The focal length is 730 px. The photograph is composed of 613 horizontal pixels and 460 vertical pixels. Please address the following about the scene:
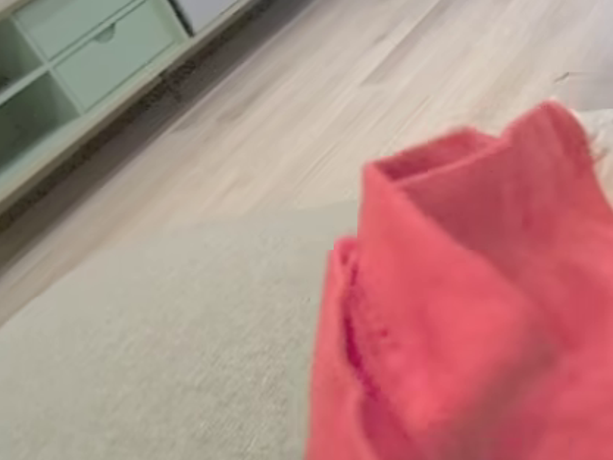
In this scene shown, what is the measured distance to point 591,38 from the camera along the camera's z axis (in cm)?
137.2

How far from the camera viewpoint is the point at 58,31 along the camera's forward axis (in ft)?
6.839

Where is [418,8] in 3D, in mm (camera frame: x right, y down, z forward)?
(311, -599, 2106)

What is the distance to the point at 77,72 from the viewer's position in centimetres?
210.9

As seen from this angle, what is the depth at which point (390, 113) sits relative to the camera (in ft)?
5.094

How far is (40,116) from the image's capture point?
218.9 cm

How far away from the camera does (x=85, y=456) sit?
0.946 feet

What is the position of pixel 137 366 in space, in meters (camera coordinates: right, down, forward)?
(-0.077, 0.063, 0.336)

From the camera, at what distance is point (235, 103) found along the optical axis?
218.8cm

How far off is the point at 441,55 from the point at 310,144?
0.363 metres

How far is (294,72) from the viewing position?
7.064 ft

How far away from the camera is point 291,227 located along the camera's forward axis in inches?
15.96

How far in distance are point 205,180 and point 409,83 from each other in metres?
0.520

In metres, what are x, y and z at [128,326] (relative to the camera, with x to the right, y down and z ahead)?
(-0.092, 0.051, 0.386)
